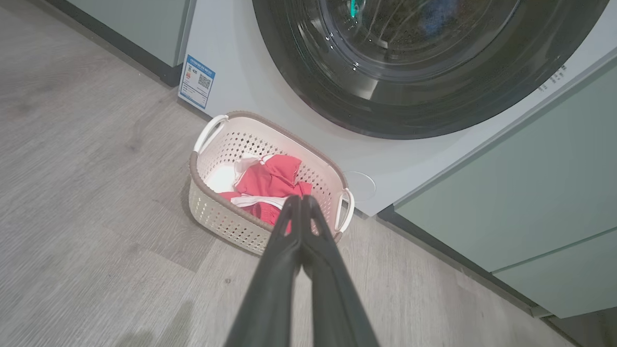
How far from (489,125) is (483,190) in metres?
0.192

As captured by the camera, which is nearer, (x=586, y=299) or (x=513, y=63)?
(x=513, y=63)

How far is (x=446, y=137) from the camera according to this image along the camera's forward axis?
0.537m

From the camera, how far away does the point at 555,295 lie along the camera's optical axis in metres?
0.814

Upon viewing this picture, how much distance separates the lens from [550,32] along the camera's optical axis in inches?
14.31

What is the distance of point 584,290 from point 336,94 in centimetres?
105.0

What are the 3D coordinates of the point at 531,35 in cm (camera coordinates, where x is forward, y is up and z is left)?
(37.6, 20.9, -33.6)

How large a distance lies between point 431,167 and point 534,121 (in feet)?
0.682

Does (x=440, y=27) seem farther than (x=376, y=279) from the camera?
No

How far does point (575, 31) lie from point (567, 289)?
34.62 inches

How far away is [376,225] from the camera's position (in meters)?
0.813

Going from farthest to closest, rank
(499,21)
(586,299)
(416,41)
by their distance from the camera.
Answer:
(586,299) → (416,41) → (499,21)

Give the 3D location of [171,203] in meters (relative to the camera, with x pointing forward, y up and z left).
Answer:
(0.521, -0.062, 0.283)

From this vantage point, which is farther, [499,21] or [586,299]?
[586,299]

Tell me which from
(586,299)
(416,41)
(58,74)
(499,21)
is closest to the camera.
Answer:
(499,21)

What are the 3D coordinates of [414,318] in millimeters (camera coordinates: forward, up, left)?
(662, -396, -291)

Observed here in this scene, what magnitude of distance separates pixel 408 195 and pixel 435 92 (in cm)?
32.1

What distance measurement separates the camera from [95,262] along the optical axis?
0.396 meters

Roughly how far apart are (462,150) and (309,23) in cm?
40.4

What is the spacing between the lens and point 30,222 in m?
0.383

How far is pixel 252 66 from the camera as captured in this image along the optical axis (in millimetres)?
553

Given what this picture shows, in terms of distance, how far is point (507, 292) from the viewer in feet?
3.163

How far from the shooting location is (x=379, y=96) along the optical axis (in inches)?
19.38
